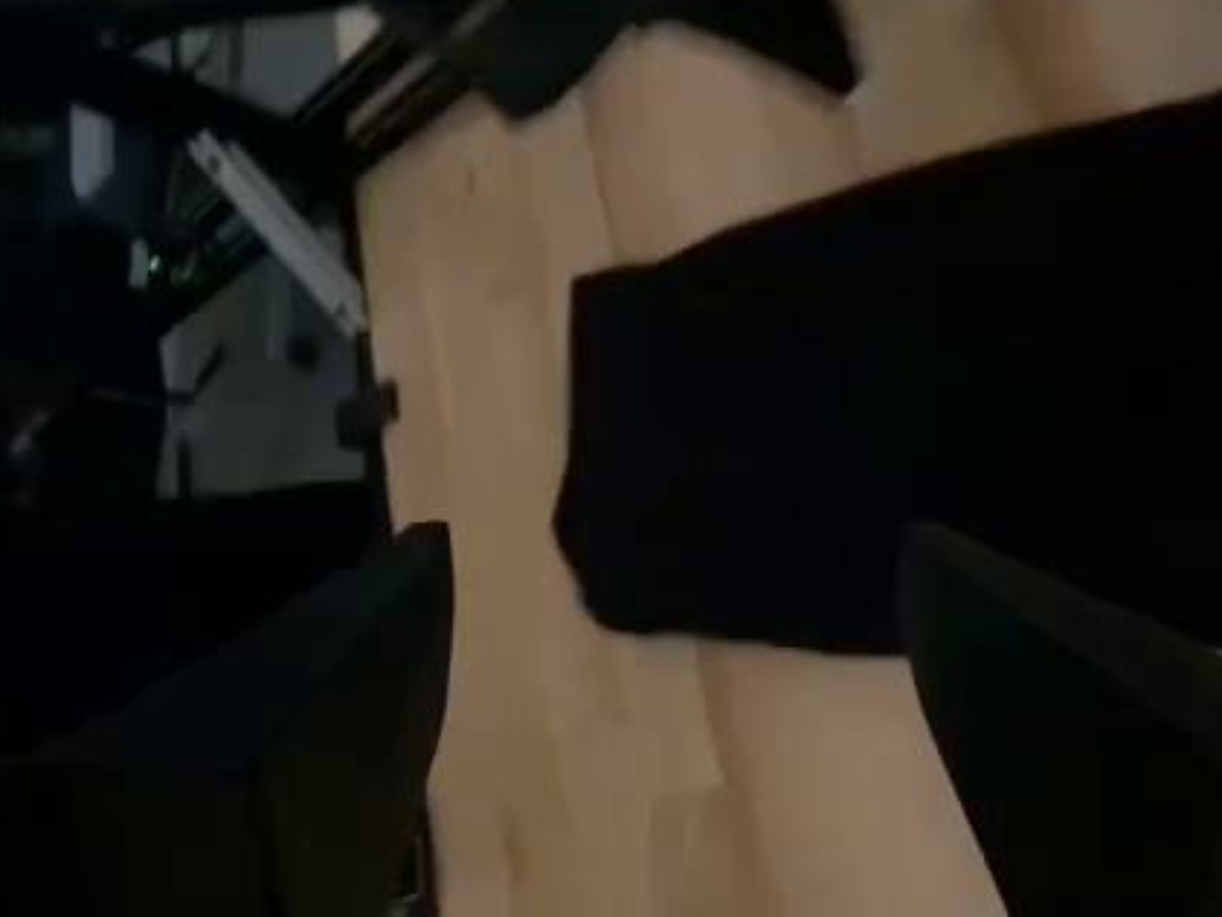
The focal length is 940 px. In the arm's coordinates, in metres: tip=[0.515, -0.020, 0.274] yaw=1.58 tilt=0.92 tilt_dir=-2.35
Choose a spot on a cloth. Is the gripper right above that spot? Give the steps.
Cloth: pixel (1011, 349)
Where the gripper would land: (1185, 604)
Offset right in the image ≈ -0.043 m
Offset up in the image ≈ 0.090 m
Image right, in the arm's axes = (cos(yaw), sin(yaw)) = (cos(1.58), sin(1.58)) = (-0.009, 1.000)
Image up, in the arm's axes = (-sin(yaw), cos(yaw)) = (-1.000, -0.009)
Move = offset right * image right + offset up * image up = -0.043 * (-0.009, 1.000) + 0.090 * (-1.000, -0.009) = (-0.090, -0.044) m
Goal = tip + move = (0.515, -0.020) + (-0.090, -0.044) = (0.425, -0.064) m
Distance to move = sqrt((-0.090)^2 + (-0.044)^2) = 0.100 m
Lined up (within 0.02 m)? 0.100 >= 0.02, so no
